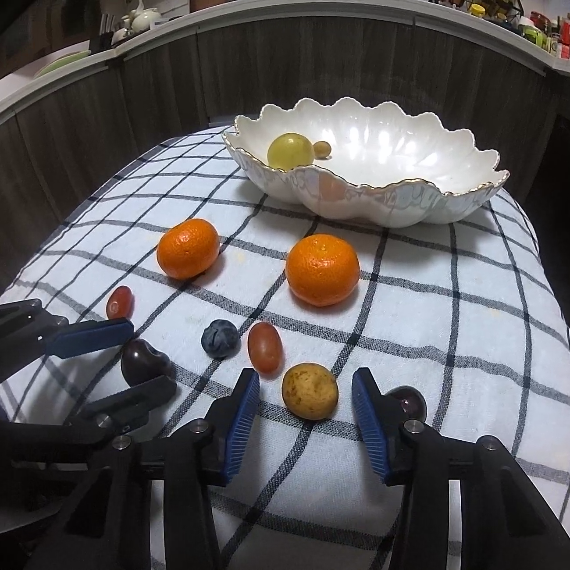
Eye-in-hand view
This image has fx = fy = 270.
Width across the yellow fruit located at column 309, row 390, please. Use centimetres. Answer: 2.6 centimetres
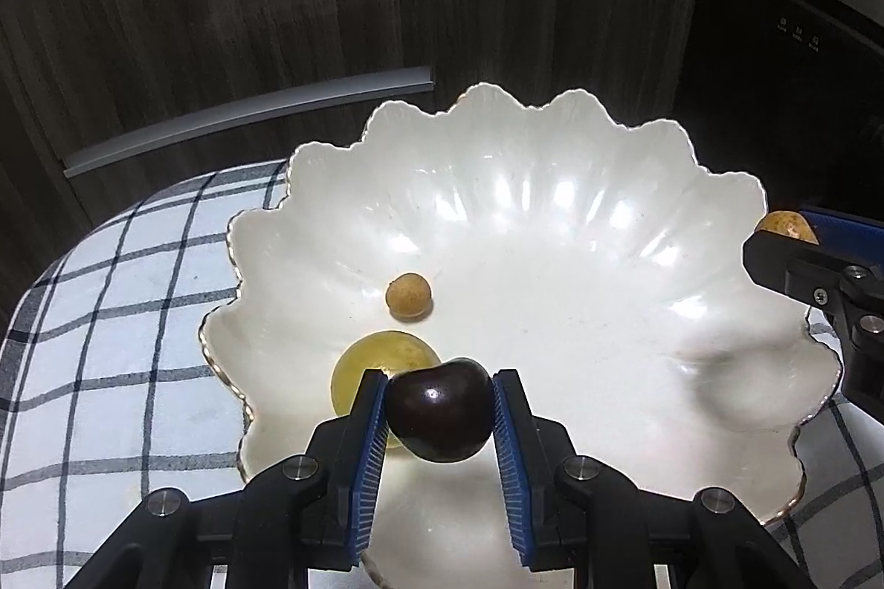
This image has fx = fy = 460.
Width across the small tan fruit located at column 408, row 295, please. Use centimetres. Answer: 2.4 centimetres
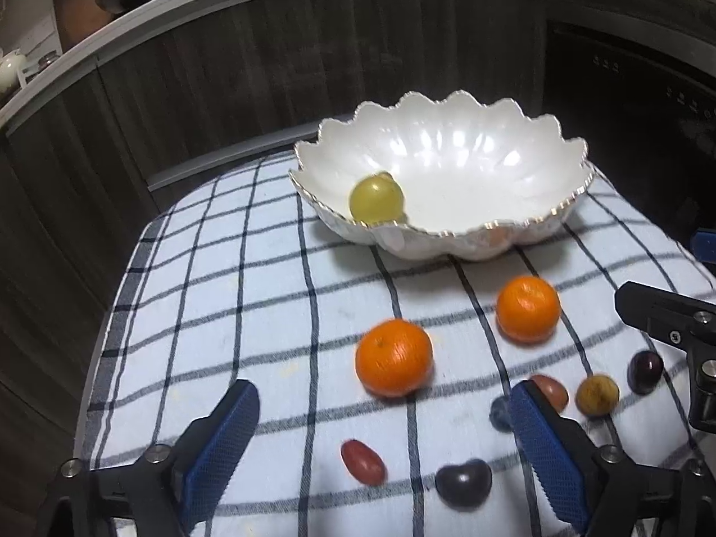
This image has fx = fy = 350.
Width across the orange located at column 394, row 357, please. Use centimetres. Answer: 4.7 centimetres
